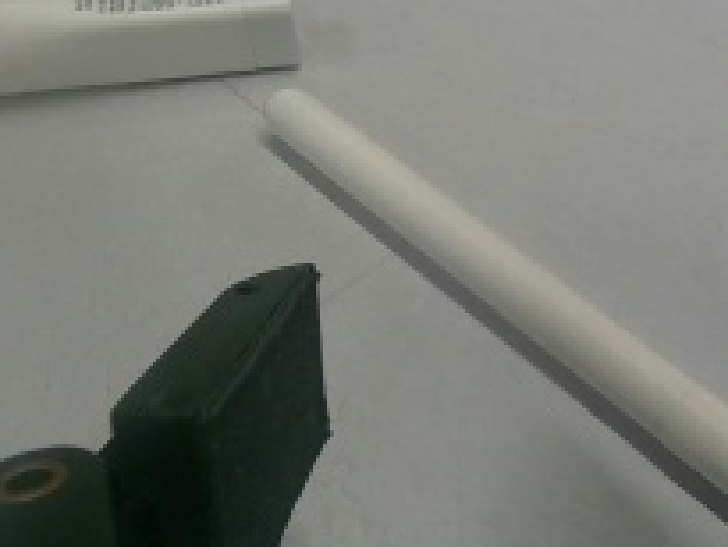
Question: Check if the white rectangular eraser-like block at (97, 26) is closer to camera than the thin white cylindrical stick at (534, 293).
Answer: No

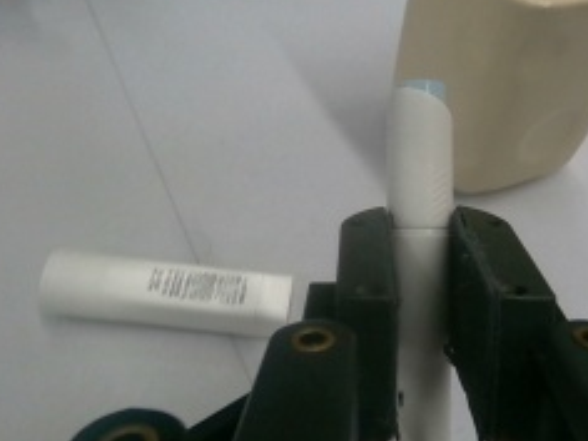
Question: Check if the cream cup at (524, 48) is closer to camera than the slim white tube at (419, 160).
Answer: No

